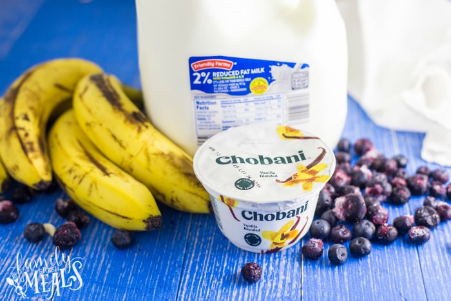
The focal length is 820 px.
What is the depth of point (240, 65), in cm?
58.9
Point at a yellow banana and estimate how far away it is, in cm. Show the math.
Location: (136, 144)
Endpoints: (78, 82), (205, 212)
Apparent size = sqrt((205 - 78)**2 + (212 - 82)**2) = 182 px
True size ~ 13.5 cm
Distance from the camera = focal length * true size / apparent size = 820 * 13.5 / 182 = 60.8 cm
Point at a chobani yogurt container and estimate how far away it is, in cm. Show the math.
Location: (264, 182)
Endpoints: (197, 151), (314, 207)
Apparent size = sqrt((314 - 197)**2 + (207 - 151)**2) = 130 px
True size ~ 8.9 cm
Distance from the camera = focal length * true size / apparent size = 820 * 8.9 / 130 = 56.1 cm
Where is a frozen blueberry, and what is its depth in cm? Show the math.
Location: (350, 207)
Endpoints: (332, 209), (366, 206)
Apparent size = sqrt((366 - 332)**2 + (209 - 206)**2) = 34 px
True size ~ 2.5 cm
Distance from the camera = focal length * true size / apparent size = 820 * 2.5 / 34 = 60.3 cm
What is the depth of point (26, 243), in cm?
59.2
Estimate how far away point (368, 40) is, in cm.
74.2
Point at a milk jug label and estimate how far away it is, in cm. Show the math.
Location: (247, 93)
Endpoints: (191, 94), (308, 90)
Apparent size = sqrt((308 - 191)**2 + (94 - 90)**2) = 117 px
True size ~ 8.6 cm
Distance from the camera = focal length * true size / apparent size = 820 * 8.6 / 117 = 60.3 cm
